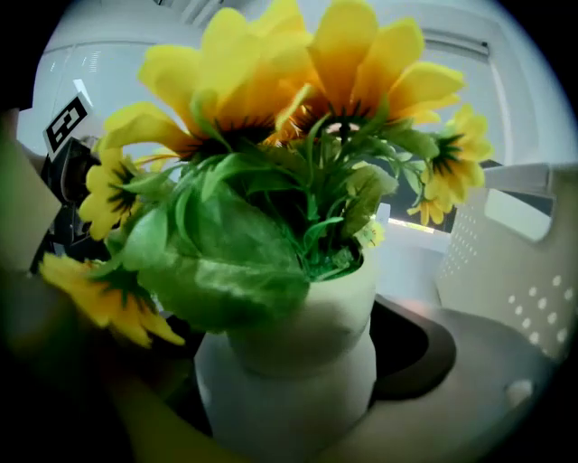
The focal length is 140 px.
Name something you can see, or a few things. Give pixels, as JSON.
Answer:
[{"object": "white vase", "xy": [298, 372]}, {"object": "blooms", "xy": [298, 109]}]

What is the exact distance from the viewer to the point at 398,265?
6.92 inches

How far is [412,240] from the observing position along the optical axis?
0.253m

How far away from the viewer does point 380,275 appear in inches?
6.29

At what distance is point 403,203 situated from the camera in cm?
31.8

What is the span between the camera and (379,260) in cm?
19.0

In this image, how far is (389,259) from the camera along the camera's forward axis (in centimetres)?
19.0
